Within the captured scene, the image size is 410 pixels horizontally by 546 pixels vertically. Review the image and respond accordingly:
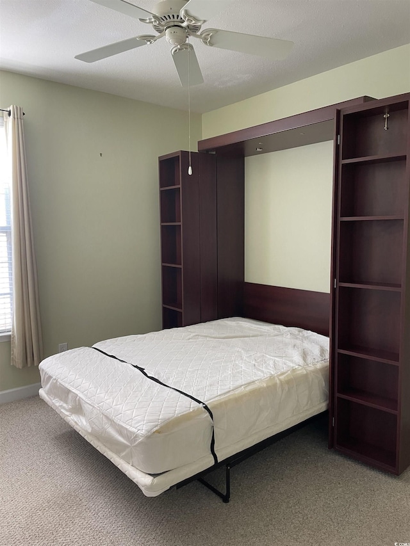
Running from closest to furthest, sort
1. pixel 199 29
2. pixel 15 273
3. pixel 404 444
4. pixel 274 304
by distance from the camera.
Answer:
pixel 199 29 < pixel 404 444 < pixel 15 273 < pixel 274 304

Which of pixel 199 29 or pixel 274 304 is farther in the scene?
pixel 274 304

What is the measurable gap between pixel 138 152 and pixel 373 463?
3.25m

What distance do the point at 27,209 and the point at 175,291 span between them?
1.64 m

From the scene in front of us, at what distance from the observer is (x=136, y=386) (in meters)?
2.31

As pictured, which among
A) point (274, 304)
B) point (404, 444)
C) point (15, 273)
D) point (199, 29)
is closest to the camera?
point (199, 29)

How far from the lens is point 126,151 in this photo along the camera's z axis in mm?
3990

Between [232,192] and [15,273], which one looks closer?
[15,273]

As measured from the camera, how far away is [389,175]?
245 centimetres

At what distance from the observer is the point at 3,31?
257 centimetres

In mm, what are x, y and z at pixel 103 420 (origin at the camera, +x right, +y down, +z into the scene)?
(-525, 762, 2160)

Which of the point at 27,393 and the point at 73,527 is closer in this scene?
the point at 73,527

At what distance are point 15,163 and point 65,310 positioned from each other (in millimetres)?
1294

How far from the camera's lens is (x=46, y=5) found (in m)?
2.28

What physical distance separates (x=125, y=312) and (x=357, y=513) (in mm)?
2638

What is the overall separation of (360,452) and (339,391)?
370 millimetres

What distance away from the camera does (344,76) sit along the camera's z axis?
3199mm

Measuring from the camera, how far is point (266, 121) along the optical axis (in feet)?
12.6

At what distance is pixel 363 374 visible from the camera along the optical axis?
2.65 meters

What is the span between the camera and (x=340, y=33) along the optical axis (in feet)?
8.65

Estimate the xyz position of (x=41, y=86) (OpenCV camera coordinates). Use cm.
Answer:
(-134, -154, 345)

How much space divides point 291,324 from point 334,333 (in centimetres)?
114

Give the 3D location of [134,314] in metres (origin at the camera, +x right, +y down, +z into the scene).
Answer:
(-0.69, 0.41, 4.14)
